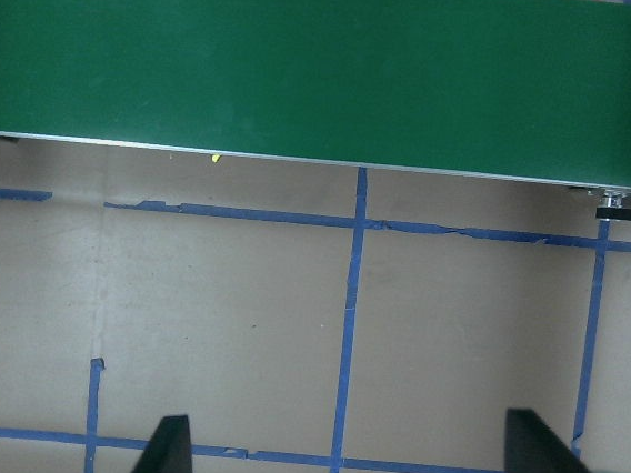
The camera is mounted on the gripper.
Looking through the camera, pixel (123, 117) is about 421mm away.
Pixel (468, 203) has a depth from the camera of 504mm.
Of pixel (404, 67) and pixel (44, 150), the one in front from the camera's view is pixel (404, 67).
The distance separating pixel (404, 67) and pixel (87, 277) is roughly 358mm.
